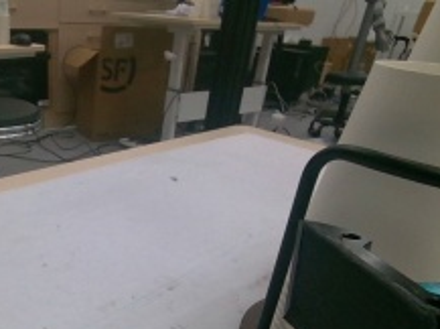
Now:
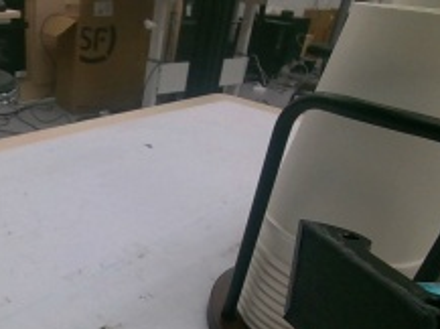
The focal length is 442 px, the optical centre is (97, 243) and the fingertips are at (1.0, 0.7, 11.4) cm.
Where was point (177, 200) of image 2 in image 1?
[204, 232]
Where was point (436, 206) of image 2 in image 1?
out of view
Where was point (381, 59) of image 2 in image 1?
[401, 116]
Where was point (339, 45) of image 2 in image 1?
[361, 101]
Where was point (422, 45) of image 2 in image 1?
[438, 105]
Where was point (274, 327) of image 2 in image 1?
out of view
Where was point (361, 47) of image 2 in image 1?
[381, 106]
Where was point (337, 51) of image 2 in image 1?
[359, 108]
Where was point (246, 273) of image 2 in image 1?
[275, 307]
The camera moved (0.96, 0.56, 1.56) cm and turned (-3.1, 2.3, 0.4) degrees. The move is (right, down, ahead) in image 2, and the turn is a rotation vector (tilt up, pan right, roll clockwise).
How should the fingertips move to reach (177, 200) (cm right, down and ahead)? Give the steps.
Same point in image 1: (204, 232)
Lens distortion: small
Without the rotation = (204, 232) rotated by (3.1, -2.3, -0.4) degrees = (185, 208)
Parallax in x = 185 - 177 = 8 px, too small to triangulate
Estimated depth ≈ 36.8 cm
Right of the camera = (x - centre x) * depth / focal length = (177 - 97) * 36.8 / 442 = 6.7 cm
Down from the camera = (y - centre y) * depth / focal length = (200 - 243) * 36.8 / 442 = -3.6 cm
From the fingertips = (right, down, depth) - fingertips = (6.7, -3.6, 36.8) - (1.0, 0.7, 11.4) = (5.7, -4.3, 25.4) cm
If I closed now, would that point be between the fingertips? no
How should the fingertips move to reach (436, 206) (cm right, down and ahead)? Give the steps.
Same point in image 1: out of view, so can't triangulate
Estimated depth ≈ 16.6 cm
Right of the camera ≈ 12.9 cm
Down from the camera ≈ -1.4 cm
From the fingertips = (right, down, depth) - fingertips = (12.9, -1.4, 16.6) - (1.0, 0.7, 11.4) = (11.9, -2.1, 5.2) cm
If I closed now, would that point be between the fingertips? no
